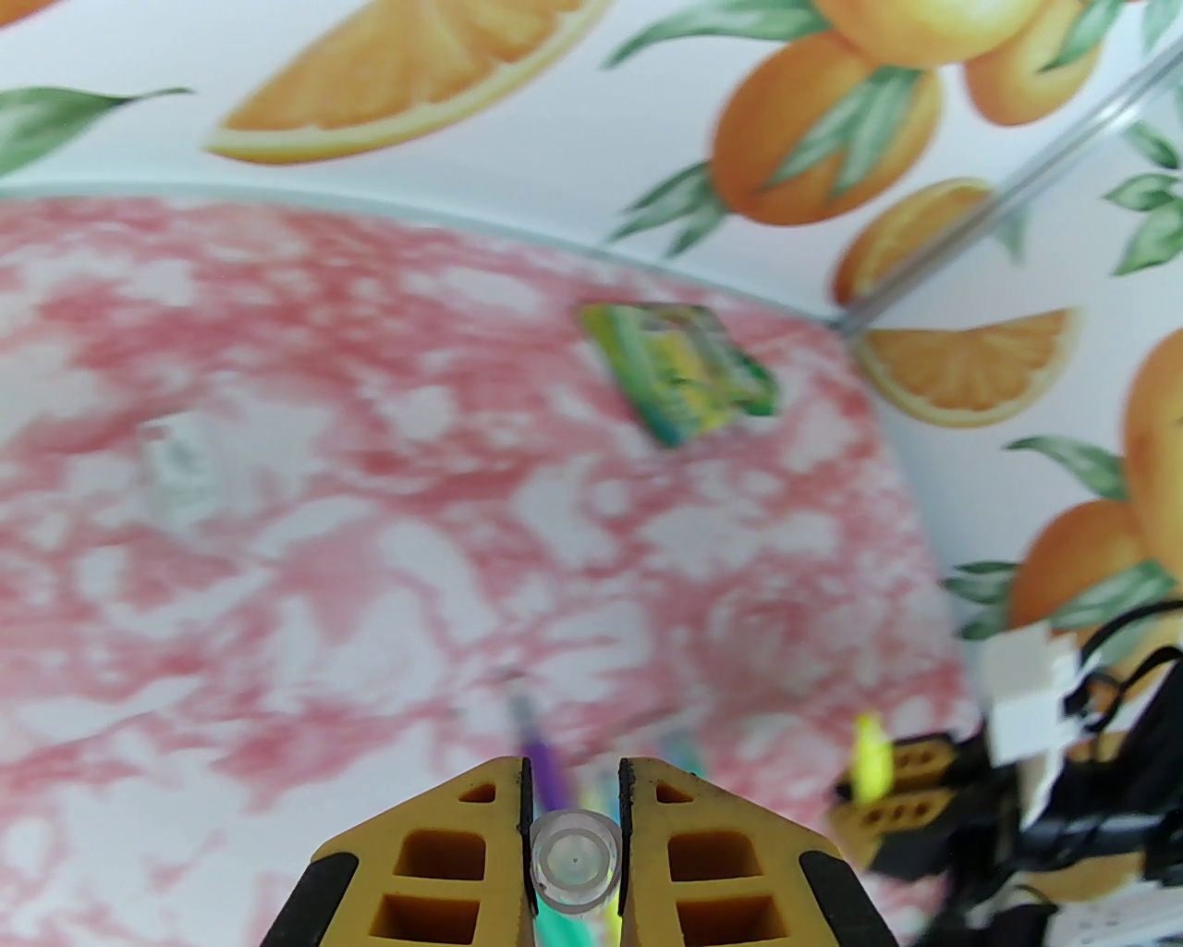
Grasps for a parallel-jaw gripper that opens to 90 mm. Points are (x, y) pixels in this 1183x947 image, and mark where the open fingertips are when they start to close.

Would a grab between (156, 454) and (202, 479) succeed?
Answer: No

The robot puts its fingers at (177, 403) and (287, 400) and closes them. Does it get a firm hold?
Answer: No

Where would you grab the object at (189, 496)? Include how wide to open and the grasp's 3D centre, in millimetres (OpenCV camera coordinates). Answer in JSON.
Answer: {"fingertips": [[134, 487], [223, 460]], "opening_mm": 52, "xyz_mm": [-198, -2, 267]}

